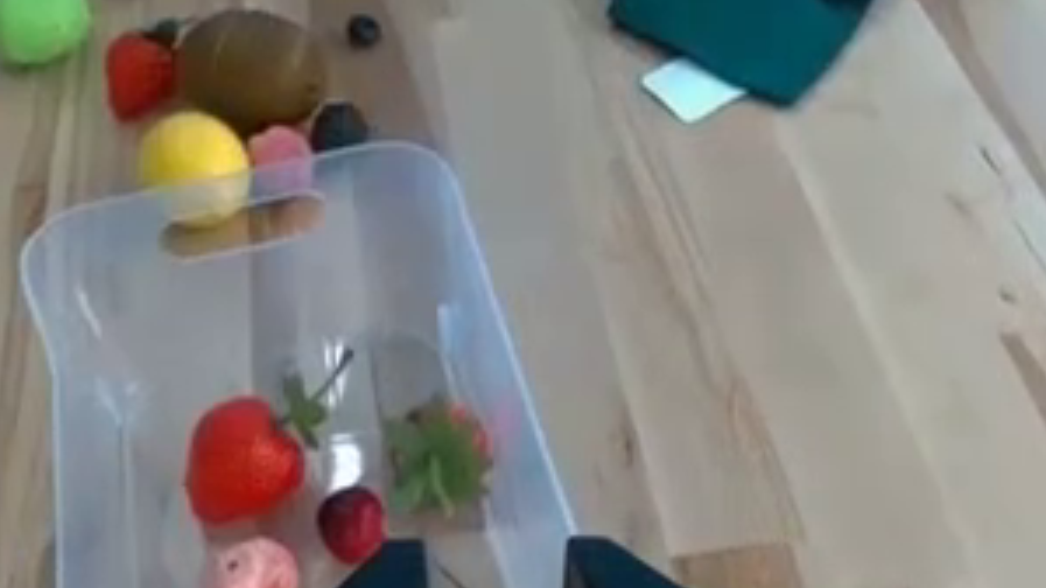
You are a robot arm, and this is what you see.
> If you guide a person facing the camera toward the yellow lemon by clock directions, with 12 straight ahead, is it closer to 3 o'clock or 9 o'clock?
3 o'clock
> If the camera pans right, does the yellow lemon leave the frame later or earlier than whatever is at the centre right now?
Earlier
